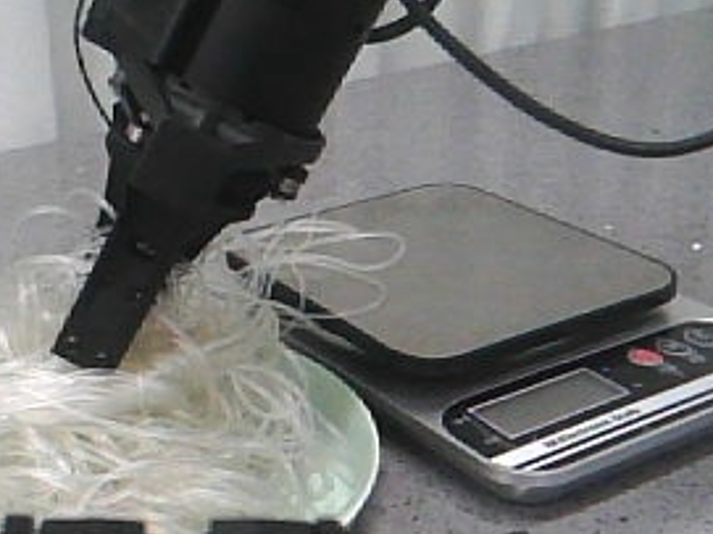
<question>Which is more close to camera, the surface at 269,314 or the surface at 90,195?</question>
<answer>The surface at 269,314 is nearer.</answer>
<question>Which is more close to camera, the surface at 303,224 or the surface at 238,493?</question>
<answer>The surface at 238,493 is nearer.</answer>
<question>Which is more close to camera, the surface at 174,253 or the surface at 474,148?</question>
<answer>The surface at 174,253 is nearer.</answer>
<question>How far is the surface at 174,253 located from the surface at 303,224 (inches)?</question>
<answer>That's roughly 8 inches.</answer>
<question>The surface at 622,9 is how far from the camera (inches)?</question>
<answer>43 inches or so.</answer>
<question>Distance of the surface at 622,9 relative to the surface at 238,493 (inches)?</question>
<answer>About 32 inches, straight-line.</answer>
